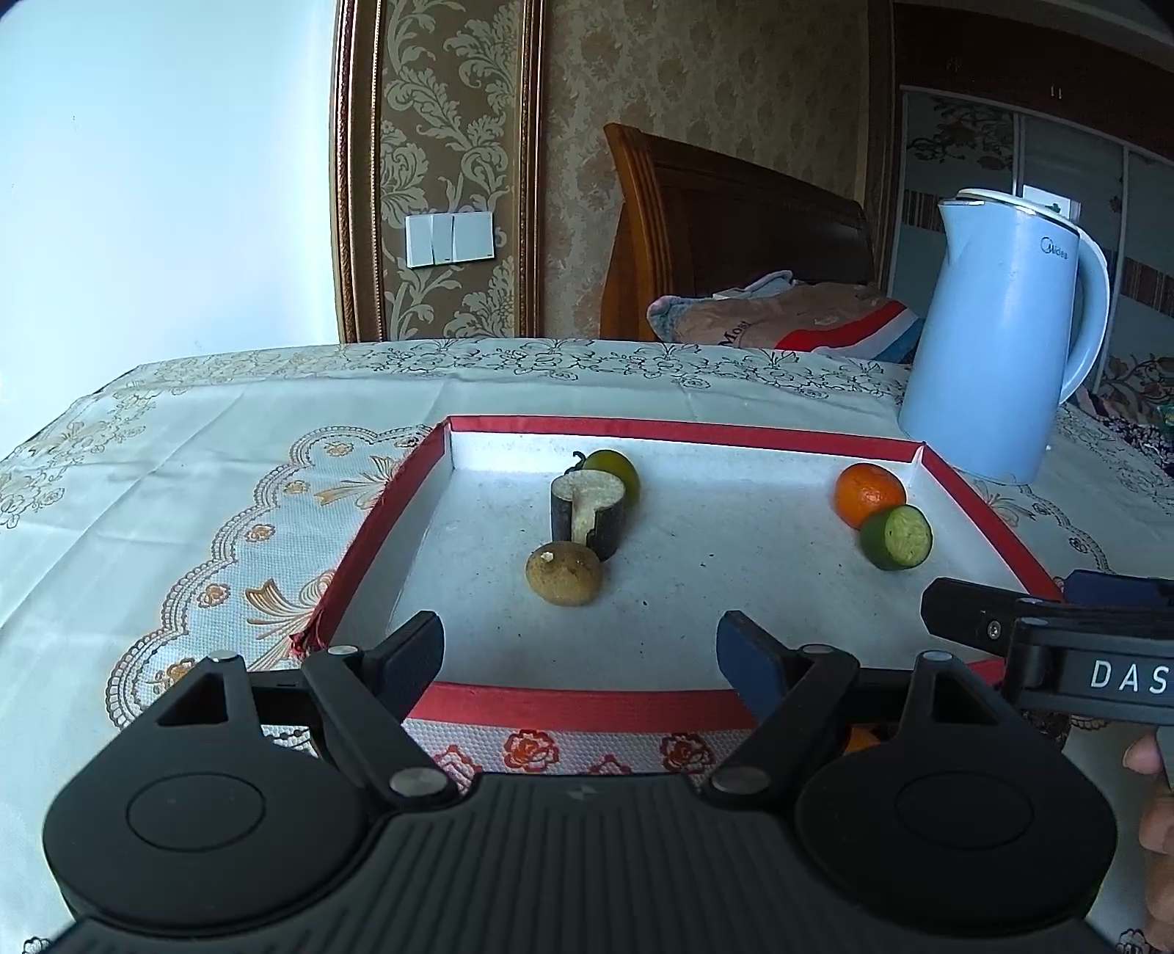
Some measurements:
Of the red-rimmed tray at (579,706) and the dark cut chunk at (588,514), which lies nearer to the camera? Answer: The red-rimmed tray.
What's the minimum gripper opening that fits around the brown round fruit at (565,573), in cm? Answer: About 3.2 cm.
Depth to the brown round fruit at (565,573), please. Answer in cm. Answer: About 21.9 cm.
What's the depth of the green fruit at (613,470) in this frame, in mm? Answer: About 278 mm.
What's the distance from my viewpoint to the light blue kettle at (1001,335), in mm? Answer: About 322 mm.
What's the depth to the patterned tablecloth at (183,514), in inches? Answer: About 10.7 in.
